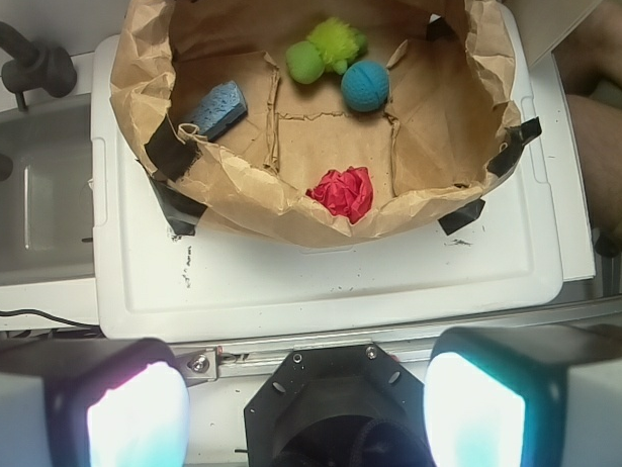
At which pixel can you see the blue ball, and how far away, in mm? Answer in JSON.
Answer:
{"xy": [366, 87], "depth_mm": 271}

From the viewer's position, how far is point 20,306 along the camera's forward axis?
299 millimetres

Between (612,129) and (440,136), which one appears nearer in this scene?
(440,136)

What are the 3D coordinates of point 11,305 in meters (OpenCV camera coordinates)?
(-0.302, 0.072, 0.299)

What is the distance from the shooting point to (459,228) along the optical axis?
11.56 inches

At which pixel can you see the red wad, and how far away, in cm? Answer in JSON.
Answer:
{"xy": [343, 192], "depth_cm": 25.4}

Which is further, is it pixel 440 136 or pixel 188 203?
pixel 440 136

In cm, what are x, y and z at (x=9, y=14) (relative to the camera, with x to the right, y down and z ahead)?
(-27.5, -20.3, 25.6)

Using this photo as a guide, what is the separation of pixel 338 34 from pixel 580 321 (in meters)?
0.34

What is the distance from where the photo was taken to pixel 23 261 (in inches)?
12.18

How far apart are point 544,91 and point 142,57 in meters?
0.36

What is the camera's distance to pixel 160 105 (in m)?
0.18

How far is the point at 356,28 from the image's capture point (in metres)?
0.31

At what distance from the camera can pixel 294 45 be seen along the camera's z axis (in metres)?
0.28

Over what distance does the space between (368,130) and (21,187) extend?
0.36 m

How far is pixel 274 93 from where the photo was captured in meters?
0.30

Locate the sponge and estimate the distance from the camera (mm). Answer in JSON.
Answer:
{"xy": [216, 108], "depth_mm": 282}

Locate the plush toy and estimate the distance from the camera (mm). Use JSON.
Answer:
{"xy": [326, 52], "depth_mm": 277}

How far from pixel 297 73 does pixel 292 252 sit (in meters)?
0.15

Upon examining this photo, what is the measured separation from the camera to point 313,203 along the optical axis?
167 millimetres

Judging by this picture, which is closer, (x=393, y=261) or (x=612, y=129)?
(x=393, y=261)

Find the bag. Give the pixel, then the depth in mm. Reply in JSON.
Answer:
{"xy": [240, 196], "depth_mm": 174}

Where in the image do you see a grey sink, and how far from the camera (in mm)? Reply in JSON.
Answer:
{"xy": [31, 196], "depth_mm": 322}
